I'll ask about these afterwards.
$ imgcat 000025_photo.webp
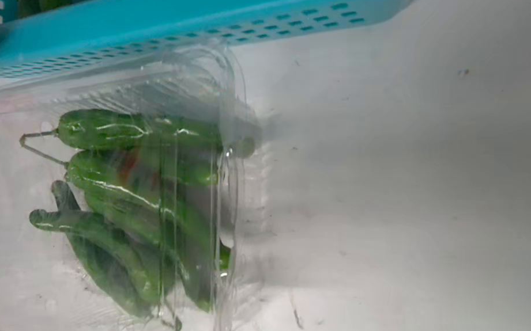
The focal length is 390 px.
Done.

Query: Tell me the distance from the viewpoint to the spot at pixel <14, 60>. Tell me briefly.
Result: About 14.3 centimetres from the camera.
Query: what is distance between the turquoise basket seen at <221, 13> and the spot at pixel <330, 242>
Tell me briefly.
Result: About 10.9 centimetres apart.
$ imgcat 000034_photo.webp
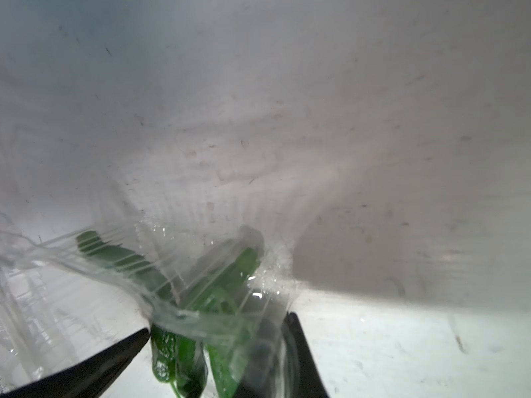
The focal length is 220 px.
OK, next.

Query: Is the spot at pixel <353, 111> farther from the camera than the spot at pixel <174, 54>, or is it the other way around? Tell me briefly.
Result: It would be the spot at pixel <174, 54>.
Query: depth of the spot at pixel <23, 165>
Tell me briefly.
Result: About 16.8 centimetres from the camera.
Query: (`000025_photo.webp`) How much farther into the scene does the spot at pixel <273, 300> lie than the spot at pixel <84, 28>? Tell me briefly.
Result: The gap is 5.8 centimetres.
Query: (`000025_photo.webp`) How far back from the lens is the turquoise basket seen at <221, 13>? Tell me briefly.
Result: Looks like 11.2 centimetres.
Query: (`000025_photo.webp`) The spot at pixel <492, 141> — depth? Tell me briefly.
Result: I'd estimate 15.9 centimetres.
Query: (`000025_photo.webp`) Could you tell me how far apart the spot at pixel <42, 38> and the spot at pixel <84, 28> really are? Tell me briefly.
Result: Somewhere around 2.0 centimetres.
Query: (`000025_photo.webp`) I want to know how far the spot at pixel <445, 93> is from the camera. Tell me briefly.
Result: Roughly 16.7 centimetres from the viewpoint.
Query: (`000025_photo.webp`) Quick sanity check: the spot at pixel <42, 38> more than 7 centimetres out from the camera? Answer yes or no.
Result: yes
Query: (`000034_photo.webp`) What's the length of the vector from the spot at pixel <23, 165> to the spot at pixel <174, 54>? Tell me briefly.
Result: They're about 15.4 centimetres apart.
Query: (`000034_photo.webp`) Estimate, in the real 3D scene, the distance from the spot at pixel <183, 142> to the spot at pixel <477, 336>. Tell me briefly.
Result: roughly 14.4 centimetres
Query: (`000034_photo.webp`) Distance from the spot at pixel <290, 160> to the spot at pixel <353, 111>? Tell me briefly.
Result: 2.8 centimetres
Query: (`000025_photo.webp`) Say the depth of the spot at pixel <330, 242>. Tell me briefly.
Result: Looks like 18.0 centimetres.
